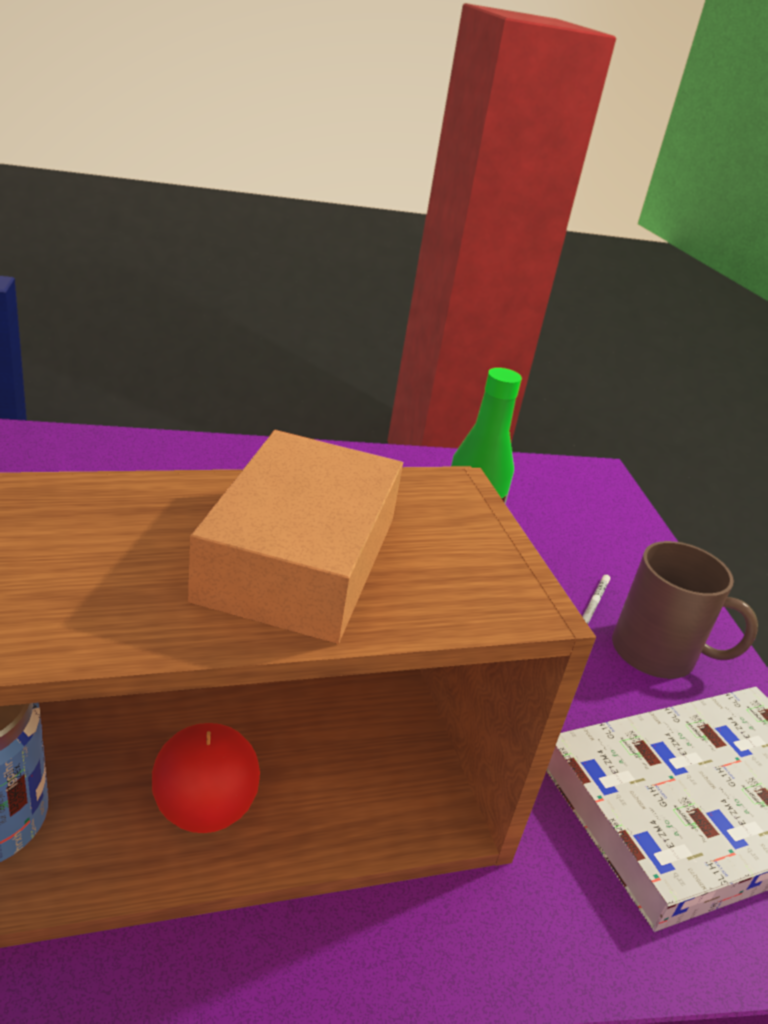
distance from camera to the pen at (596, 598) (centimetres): 90
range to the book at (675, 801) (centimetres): 66
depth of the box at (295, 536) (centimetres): 47
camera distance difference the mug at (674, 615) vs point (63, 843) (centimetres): 21
